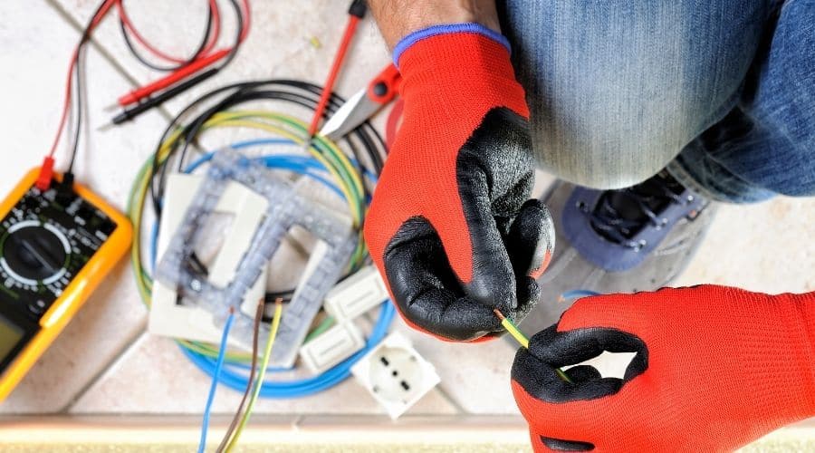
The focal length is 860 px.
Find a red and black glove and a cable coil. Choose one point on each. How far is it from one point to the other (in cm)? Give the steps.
Red and black glove: at (460, 189), depth ~ 45.2 cm
Cable coil: at (310, 167), depth ~ 65.9 cm
Difference across the image ~ 10.5 cm
Depth difference = 65.9 - 45.2 = 20.7 cm
Straight-line distance = sqrt(difference across the image**2 + depth difference**2) = sqrt(10.5**2 + 20.7**2) = 23.2 cm
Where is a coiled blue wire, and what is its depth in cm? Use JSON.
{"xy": [302, 383], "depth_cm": 64.3}
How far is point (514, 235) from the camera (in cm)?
46.9
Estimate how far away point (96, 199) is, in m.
0.643
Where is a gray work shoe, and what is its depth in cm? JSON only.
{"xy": [617, 241], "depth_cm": 65.4}
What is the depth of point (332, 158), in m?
0.650
